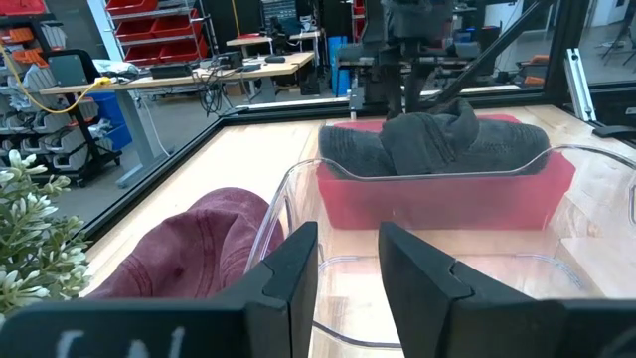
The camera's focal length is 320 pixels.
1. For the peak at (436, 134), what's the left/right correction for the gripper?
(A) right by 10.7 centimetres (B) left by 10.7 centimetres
(A)
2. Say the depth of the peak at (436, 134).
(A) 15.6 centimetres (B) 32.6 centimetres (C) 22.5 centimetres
(B)
